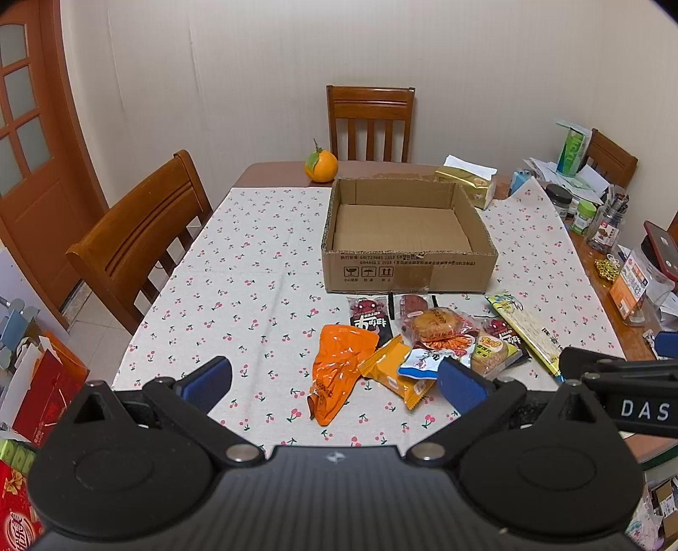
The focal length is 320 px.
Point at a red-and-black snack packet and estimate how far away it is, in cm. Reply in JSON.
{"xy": [368, 313], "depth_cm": 42.3}
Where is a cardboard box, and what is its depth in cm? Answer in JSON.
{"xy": [401, 236], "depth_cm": 55.2}
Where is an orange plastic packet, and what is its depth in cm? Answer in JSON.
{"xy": [347, 347], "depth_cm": 38.3}
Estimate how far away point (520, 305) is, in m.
0.429
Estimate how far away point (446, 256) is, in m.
0.415
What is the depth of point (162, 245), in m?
0.600
